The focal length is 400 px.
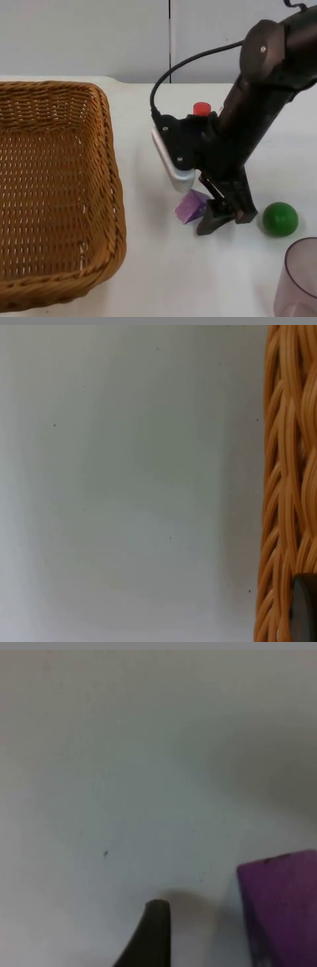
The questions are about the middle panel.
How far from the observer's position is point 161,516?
0.26 metres

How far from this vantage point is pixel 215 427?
26.7 centimetres

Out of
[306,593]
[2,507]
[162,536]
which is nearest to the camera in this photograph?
[306,593]

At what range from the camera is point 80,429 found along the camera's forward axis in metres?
0.23

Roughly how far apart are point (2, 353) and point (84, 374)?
4.2 cm

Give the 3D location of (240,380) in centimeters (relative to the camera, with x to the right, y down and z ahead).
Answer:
(5.5, -6.9, 26.9)

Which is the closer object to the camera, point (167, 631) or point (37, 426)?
point (37, 426)

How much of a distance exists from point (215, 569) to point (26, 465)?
0.490ft

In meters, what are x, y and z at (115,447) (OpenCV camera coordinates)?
(-0.025, -0.022, 0.243)

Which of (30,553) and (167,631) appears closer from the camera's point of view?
(30,553)

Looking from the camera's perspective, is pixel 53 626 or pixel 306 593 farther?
pixel 53 626

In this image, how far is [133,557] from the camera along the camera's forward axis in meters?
0.26

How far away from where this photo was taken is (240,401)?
27.2 cm

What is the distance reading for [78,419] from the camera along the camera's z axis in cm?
23.1

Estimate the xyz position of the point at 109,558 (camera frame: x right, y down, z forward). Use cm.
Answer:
(-3.0, 4.7, 25.4)

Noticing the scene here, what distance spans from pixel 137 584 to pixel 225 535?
0.07 m

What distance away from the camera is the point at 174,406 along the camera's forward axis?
254 millimetres

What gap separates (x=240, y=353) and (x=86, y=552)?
0.527ft

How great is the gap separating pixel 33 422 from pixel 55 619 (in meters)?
0.12

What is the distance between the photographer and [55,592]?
24.3 centimetres

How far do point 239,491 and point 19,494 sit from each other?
145mm

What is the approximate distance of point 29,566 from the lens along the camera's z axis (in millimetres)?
234

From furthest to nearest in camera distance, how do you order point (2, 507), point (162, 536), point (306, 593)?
point (162, 536)
point (2, 507)
point (306, 593)
